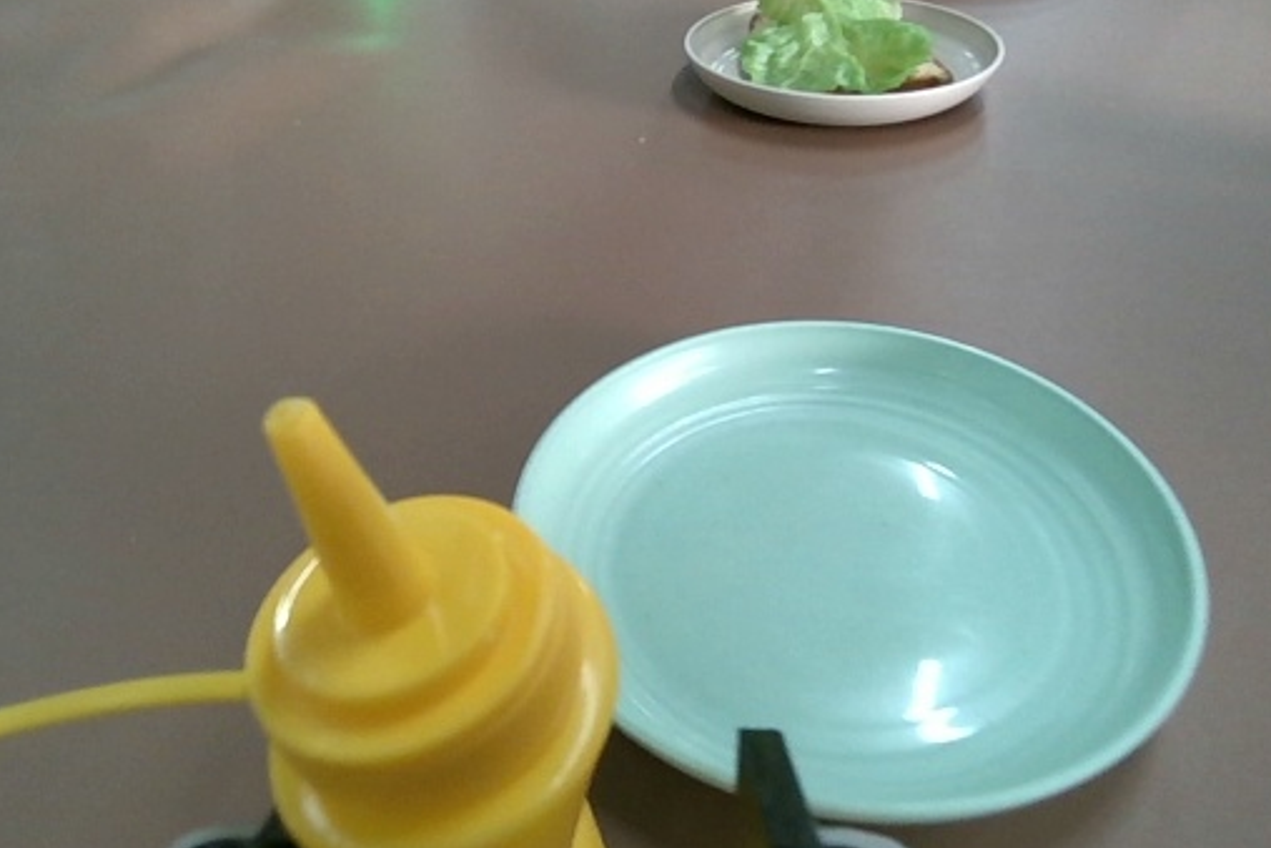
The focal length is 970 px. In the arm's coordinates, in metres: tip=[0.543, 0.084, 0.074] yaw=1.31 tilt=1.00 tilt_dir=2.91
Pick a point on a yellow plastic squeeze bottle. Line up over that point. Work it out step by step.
Yellow plastic squeeze bottle: at (429, 673)
Going straight down, the gripper lands at: (563, 773)
Error right in the image: about -0.008 m
Error up in the image: about -0.025 m (as if seen from straight overhead; perspective puts the point's pixel above the landing spot)
Image right, in the arm's axes = (cos(yaw), sin(yaw)) = (cos(1.31), sin(1.31)) = (0.258, 0.966)
Image up, in the arm's axes = (-sin(yaw), cos(yaw)) = (-0.966, 0.258)
Move = error right * image right + error up * image up = -0.008 * (0.258, 0.966) + (-0.025) * (-0.966, 0.258) = (0.022, -0.014) m
Goal = tip + move = (0.543, 0.084) + (0.022, -0.014) = (0.565, 0.070) m
Length of the move = sqrt(0.022^2 + (-0.014)^2) = 0.026 m
Lined up already (within 0.02 m)? 0.026 >= 0.02, so no
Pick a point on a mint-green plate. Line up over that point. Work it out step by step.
Mint-green plate: at (863, 540)
Going straight down, the gripper lands at: (563, 773)
Error right in the image: about 0.084 m
Error up in the image: about 0.126 m
Image right, in the arm's axes = (cos(yaw), sin(yaw)) = (cos(1.31), sin(1.31)) = (0.258, 0.966)
Image up, in the arm's axes = (-sin(yaw), cos(yaw)) = (-0.966, 0.258)
Move = error right * image right + error up * image up = 0.084 * (0.258, 0.966) + 0.126 * (-0.966, 0.258) = (-0.100, 0.114) m
Goal = tip + move = (0.543, 0.084) + (-0.100, 0.114) = (0.443, 0.198) m
Length of the move = sqrt((-0.100)^2 + 0.114^2) = 0.152 m
Lined up already (within 0.02 m)? 0.152 >= 0.02, so no
